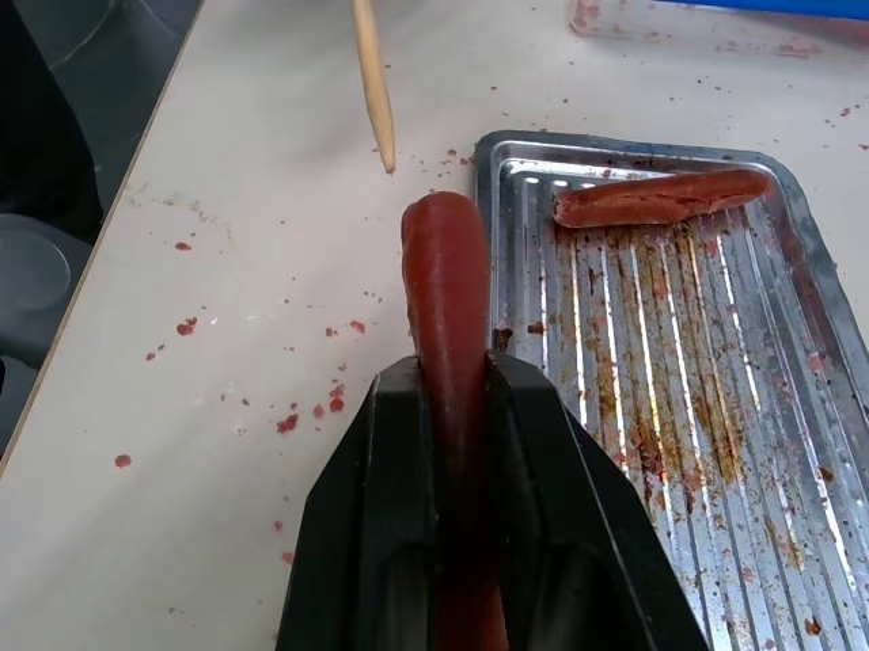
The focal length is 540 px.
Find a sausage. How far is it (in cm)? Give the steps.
Pixel: (668, 200)
Edges: (660, 178), (665, 223)
Size in the image = √((665 - 660)² + (223 - 178)²) = 45 px
Actual size ≈ 1.8 cm
Distance from the camera = focal length · actual size / size in the image = 540 · 1.8 / 45 = 21.6 cm
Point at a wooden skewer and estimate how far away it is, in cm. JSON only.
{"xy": [370, 71], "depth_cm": 13.0}
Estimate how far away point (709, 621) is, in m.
0.155
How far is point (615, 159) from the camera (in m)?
0.231
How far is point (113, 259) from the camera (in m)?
0.197
